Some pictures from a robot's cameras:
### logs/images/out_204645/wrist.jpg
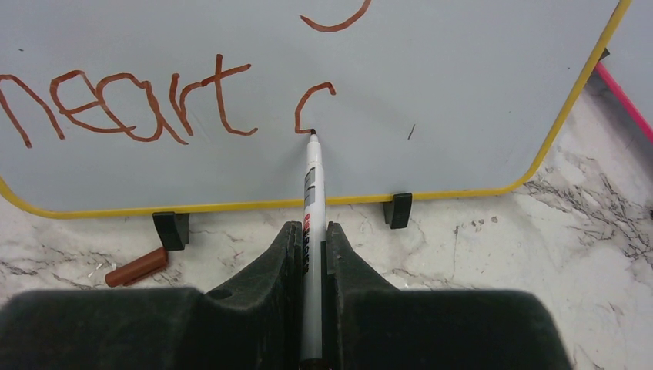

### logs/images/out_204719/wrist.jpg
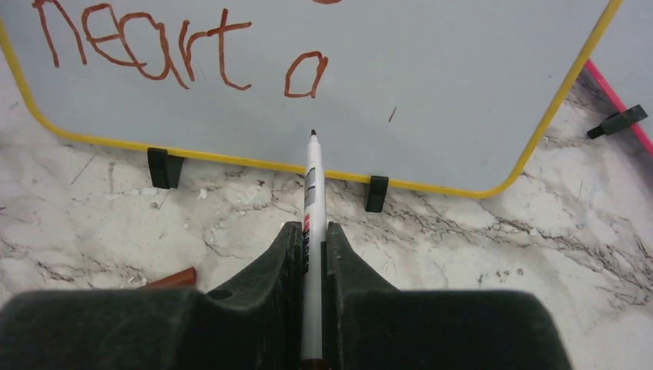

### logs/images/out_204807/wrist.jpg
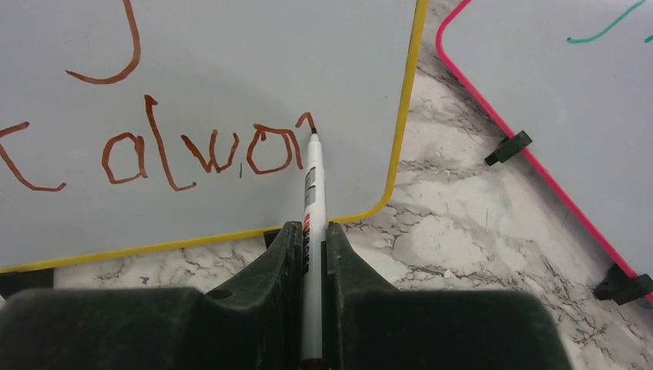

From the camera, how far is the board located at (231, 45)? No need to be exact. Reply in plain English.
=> The camera sees the board located at (231, 45) at a depth of 6in.
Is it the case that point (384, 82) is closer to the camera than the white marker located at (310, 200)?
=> no
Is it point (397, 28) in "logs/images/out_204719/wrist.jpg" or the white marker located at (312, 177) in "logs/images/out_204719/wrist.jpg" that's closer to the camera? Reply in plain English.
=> Of the white marker located at (312, 177) in "logs/images/out_204719/wrist.jpg" and point (397, 28) in "logs/images/out_204719/wrist.jpg", the one nearer the lens is the white marker located at (312, 177) in "logs/images/out_204719/wrist.jpg".
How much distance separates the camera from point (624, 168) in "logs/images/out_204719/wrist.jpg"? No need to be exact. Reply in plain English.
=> From the lens, point (624, 168) in "logs/images/out_204719/wrist.jpg" is about 12in away.
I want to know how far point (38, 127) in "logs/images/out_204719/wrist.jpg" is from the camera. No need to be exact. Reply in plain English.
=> Point (38, 127) in "logs/images/out_204719/wrist.jpg" is at a depth of 11in.
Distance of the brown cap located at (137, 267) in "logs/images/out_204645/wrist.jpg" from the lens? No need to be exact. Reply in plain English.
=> The brown cap located at (137, 267) in "logs/images/out_204645/wrist.jpg" appears at a camera distance of 9in.
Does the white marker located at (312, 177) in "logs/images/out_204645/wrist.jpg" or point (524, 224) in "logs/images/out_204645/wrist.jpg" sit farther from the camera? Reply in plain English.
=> Of the two, the white marker located at (312, 177) in "logs/images/out_204645/wrist.jpg" and point (524, 224) in "logs/images/out_204645/wrist.jpg", the farther is point (524, 224) in "logs/images/out_204645/wrist.jpg".
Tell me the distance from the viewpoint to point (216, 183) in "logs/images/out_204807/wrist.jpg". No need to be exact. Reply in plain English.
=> The range from the camera to point (216, 183) in "logs/images/out_204807/wrist.jpg" is 8in.
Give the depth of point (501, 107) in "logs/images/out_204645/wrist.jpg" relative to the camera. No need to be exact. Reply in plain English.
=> The distance from the camera to point (501, 107) in "logs/images/out_204645/wrist.jpg" is 8in.
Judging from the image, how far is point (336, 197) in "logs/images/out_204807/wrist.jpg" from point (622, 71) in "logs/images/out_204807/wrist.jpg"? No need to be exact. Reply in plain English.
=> The distance separating point (336, 197) in "logs/images/out_204807/wrist.jpg" and point (622, 71) in "logs/images/out_204807/wrist.jpg" is roughly 9in.
